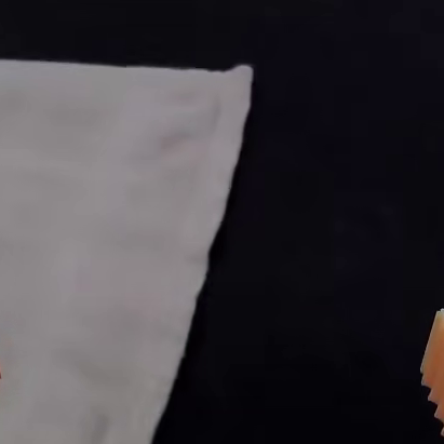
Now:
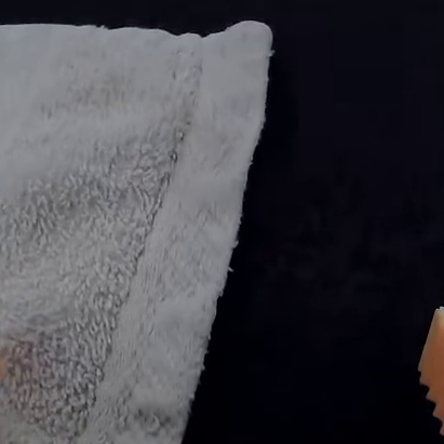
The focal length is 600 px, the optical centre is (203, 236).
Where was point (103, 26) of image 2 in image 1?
[172, 69]
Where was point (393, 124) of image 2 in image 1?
[307, 108]
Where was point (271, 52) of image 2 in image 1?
[252, 79]
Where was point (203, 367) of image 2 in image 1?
[227, 199]
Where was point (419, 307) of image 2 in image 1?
[314, 176]
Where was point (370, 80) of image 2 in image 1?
[298, 89]
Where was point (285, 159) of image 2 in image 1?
[258, 124]
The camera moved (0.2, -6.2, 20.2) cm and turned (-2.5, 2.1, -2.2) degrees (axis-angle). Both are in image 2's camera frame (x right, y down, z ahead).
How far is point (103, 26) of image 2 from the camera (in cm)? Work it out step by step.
Same point in image 1: (172, 69)
Lens distortion: too large to triangulate
Depth by eye ≈ 18.3 cm
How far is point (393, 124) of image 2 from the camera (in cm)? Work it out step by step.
Same point in image 1: (307, 108)
Lens distortion: too large to triangulate
Depth by eye ≈ 15.4 cm
